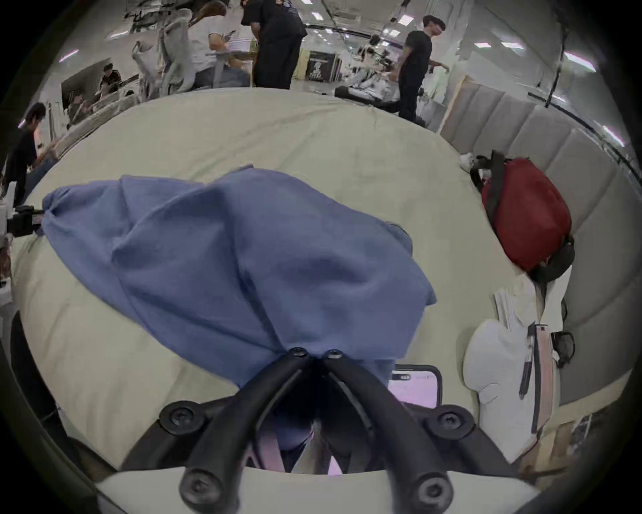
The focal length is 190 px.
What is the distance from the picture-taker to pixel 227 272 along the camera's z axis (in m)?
0.111

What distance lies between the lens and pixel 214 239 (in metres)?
0.115

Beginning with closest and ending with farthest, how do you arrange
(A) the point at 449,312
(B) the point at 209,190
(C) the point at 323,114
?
(B) the point at 209,190, (A) the point at 449,312, (C) the point at 323,114

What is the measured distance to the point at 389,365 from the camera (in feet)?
0.312

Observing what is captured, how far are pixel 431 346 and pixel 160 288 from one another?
202 millimetres

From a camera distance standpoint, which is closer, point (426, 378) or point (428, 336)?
point (426, 378)

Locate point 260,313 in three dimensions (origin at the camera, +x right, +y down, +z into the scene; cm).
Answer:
(-3.5, 3.3, 10.5)

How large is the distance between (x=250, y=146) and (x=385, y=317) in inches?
11.32

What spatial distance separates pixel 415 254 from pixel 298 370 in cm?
15.7

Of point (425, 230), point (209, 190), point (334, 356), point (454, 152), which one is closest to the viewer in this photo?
point (334, 356)

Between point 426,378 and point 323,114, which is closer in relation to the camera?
point 426,378

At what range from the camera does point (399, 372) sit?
98 mm

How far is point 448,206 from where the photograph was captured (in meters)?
0.259

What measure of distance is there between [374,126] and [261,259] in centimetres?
52.4

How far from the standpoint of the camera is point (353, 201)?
8.10 inches

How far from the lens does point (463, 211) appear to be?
266 mm

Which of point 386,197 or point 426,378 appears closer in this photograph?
point 426,378

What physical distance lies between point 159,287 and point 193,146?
0.262m

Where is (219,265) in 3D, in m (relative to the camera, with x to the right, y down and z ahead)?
(-0.065, 0.005, 0.111)

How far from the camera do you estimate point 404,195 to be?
240 mm

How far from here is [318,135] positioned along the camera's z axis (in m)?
0.308

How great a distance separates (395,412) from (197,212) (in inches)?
6.34

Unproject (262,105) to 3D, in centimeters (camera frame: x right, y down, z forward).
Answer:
(-16.3, -42.4, 40.8)
